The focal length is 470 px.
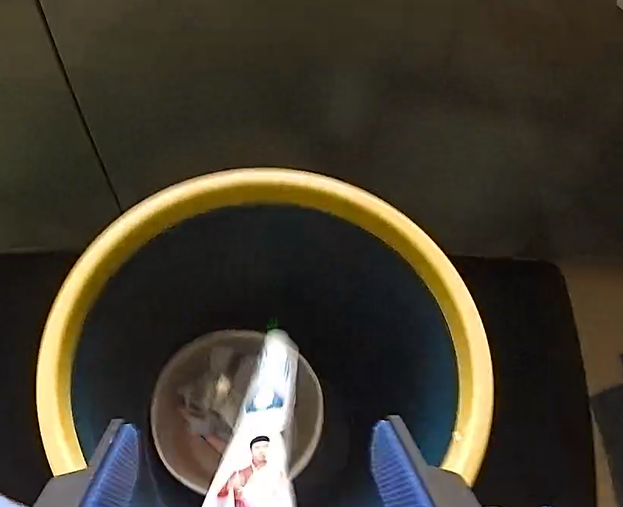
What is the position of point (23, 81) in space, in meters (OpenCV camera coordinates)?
(-0.353, -0.232, 0.492)

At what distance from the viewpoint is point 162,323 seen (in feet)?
1.029

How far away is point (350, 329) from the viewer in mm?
347

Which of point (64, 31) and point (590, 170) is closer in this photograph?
point (64, 31)

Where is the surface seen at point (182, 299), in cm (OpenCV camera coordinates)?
(-8.9, 3.2, 31.8)

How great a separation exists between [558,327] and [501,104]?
609 mm

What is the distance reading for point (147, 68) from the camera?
1.685 ft

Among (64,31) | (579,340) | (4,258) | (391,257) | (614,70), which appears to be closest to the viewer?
(391,257)

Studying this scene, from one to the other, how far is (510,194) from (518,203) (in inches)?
1.50

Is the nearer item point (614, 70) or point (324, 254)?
point (324, 254)

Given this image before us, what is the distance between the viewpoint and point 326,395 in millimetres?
362

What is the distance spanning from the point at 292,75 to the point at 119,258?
378 millimetres

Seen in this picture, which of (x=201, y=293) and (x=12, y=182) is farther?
(x=12, y=182)

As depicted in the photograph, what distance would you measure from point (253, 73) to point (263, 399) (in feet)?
1.317

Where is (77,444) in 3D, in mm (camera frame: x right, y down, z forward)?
(-114, 92, 198)

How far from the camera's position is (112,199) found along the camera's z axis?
0.741 metres

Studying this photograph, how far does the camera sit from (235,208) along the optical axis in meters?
0.281

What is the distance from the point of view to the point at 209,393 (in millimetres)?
340

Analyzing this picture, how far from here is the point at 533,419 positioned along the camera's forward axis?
86.4 centimetres

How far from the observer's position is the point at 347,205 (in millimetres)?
274

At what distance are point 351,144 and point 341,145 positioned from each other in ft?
0.051

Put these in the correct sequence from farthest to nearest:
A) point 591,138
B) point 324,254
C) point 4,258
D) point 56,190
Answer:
point 4,258 → point 56,190 → point 591,138 → point 324,254

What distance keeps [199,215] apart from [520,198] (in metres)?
0.678
